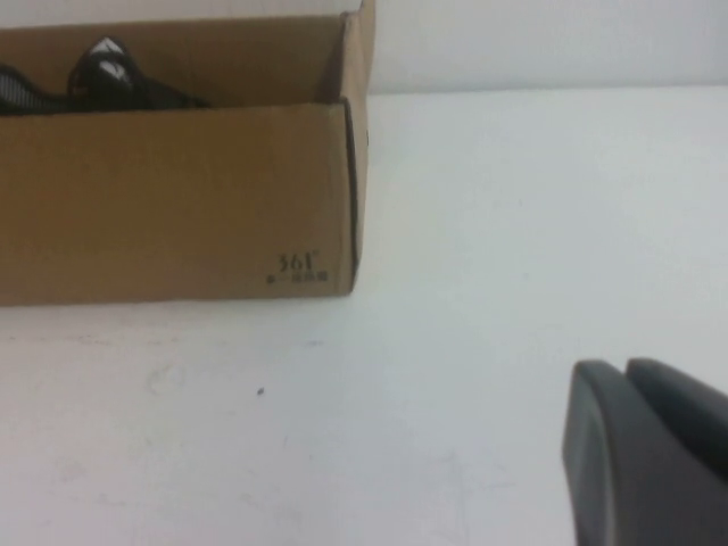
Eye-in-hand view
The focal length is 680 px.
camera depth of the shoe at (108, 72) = 48.7 cm
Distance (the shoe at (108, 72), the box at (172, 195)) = 16.4 cm
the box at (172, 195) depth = 37.9 cm
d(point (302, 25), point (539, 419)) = 35.5 cm
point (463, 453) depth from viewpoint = 31.5 cm
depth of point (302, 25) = 53.1 cm
